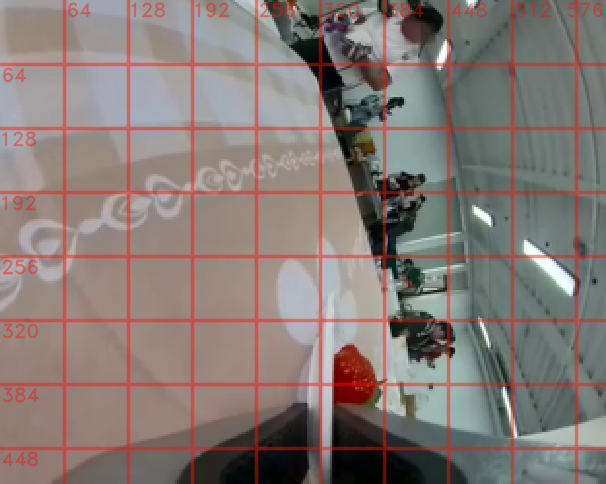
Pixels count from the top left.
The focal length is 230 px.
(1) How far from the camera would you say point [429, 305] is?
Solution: 171.7 inches
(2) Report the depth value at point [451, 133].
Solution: 168.2 inches
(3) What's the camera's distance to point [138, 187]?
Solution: 3.3 inches
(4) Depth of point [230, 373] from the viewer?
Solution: 3.8 inches
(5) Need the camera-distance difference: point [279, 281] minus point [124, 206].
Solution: 3.1 inches
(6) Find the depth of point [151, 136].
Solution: 3.7 inches
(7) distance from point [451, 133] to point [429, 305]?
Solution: 145.8 inches
